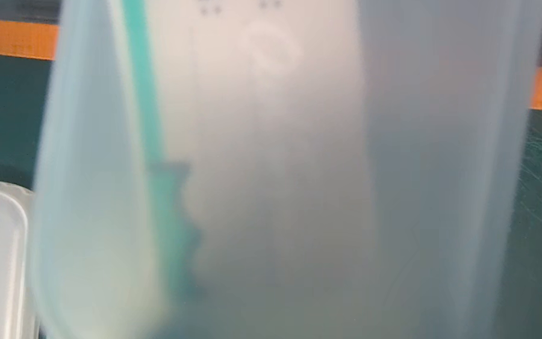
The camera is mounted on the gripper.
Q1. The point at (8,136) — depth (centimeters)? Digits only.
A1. 28.3

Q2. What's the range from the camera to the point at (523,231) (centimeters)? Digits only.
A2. 21.9

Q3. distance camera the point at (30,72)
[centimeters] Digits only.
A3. 27.4

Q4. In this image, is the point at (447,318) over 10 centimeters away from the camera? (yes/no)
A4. no

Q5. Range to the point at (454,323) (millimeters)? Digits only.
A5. 67

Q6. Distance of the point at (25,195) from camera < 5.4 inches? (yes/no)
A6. no

